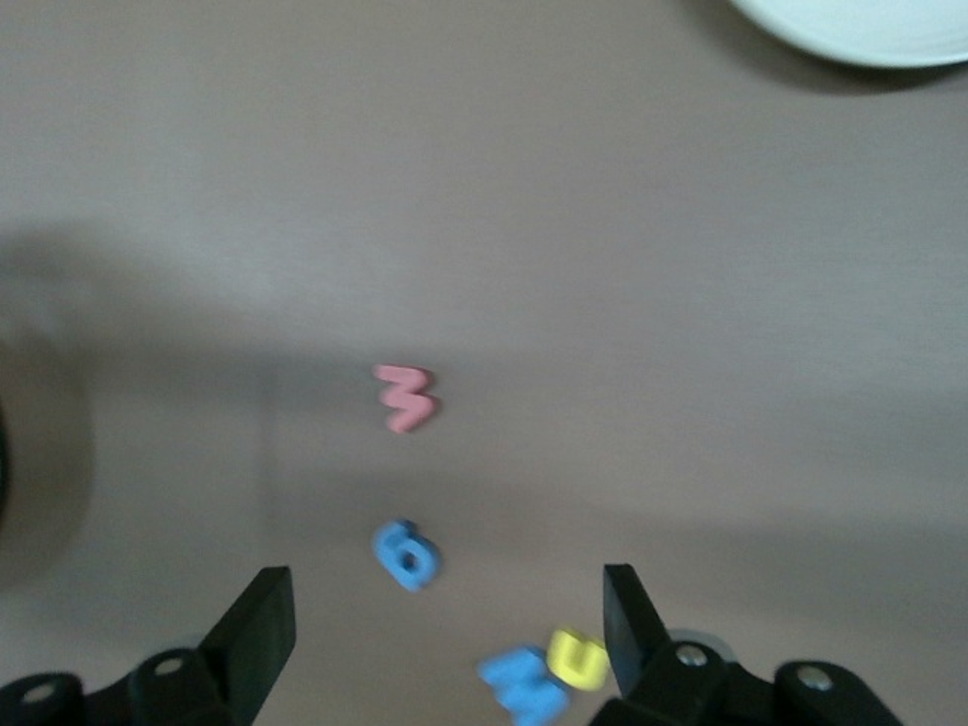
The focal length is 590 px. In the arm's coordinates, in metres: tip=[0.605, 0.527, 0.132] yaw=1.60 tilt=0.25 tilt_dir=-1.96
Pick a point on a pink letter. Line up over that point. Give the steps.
Pink letter: pixel (404, 395)
Going straight down, the gripper lands at: (525, 478)
Offset right in the picture ≈ -0.064 m
Offset up in the picture ≈ 0.042 m
Picture right, in the arm's axes = (cos(yaw), sin(yaw)) = (cos(1.60), sin(1.60)) = (-0.029, 1.000)
Picture up, in the arm's axes = (-sin(yaw), cos(yaw)) = (-1.000, -0.029)
Move = offset right · picture right + offset up · picture up = -0.064 · (-0.029, 1.000) + 0.042 · (-1.000, -0.029) = (-0.040, -0.065) m
Target = tip + move = (0.605, 0.527) + (-0.040, -0.065) = (0.565, 0.462) m
Distance to move = √((-0.040)² + (-0.065)²) = 0.076 m
Lined up to begin with (within 0.02 m)? 0.076 ≥ 0.02, so no
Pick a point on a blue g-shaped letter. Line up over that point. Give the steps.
Blue g-shaped letter: pixel (404, 554)
Going straight down, the gripper lands at: (525, 478)
Offset right in the picture ≈ -0.064 m
Offset up in the picture ≈ -0.041 m
Picture right, in the arm's axes = (cos(yaw), sin(yaw)) = (cos(1.60), sin(1.60)) = (-0.029, 1.000)
Picture up, in the arm's axes = (-sin(yaw), cos(yaw)) = (-1.000, -0.029)
Move = offset right · picture right + offset up · picture up = -0.064 · (-0.029, 1.000) + (-0.041) · (-1.000, -0.029) = (0.043, -0.063) m
Target = tip + move = (0.605, 0.527) + (0.043, -0.063) = (0.648, 0.464) m
Distance to move = √(0.043² + (-0.063)²) = 0.076 m
Lined up to begin with (within 0.02 m)? 0.076 ≥ 0.02, so no
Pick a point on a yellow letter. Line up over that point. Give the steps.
Yellow letter: pixel (577, 658)
Going straight down, the gripper lands at: (525, 478)
Offset right in the picture ≈ 0.024 m
Offset up in the picture ≈ -0.089 m
Picture right, in the arm's axes = (cos(yaw), sin(yaw)) = (cos(1.60), sin(1.60)) = (-0.029, 1.000)
Picture up, in the arm's axes = (-sin(yaw), cos(yaw)) = (-1.000, -0.029)
Move = offset right · picture right + offset up · picture up = 0.024 · (-0.029, 1.000) + (-0.089) · (-1.000, -0.029) = (0.088, 0.027) m
Target = tip + move = (0.605, 0.527) + (0.088, 0.027) = (0.693, 0.554) m
Distance to move = √(0.088² + 0.027²) = 0.092 m
Lined up to begin with (within 0.02 m)? 0.092 ≥ 0.02, so no
